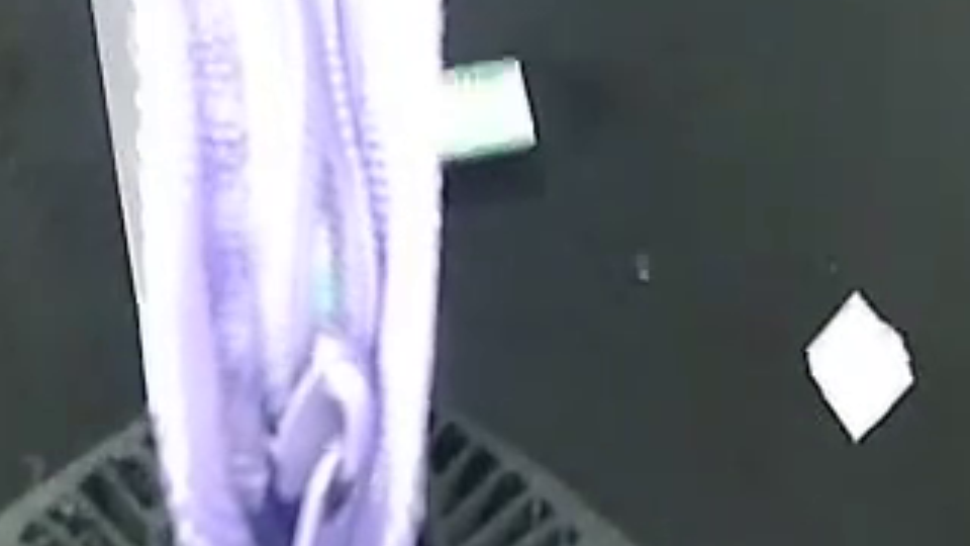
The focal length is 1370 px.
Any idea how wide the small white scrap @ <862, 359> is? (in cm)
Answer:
2.4 centimeters.
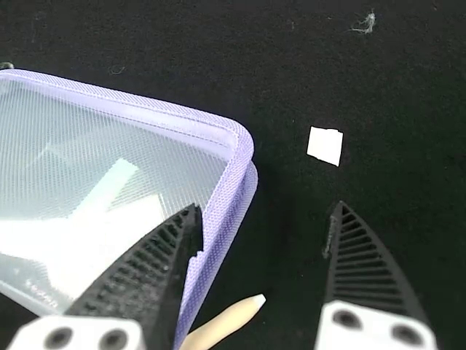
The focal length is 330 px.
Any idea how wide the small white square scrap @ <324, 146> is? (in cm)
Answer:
2.0 centimeters.
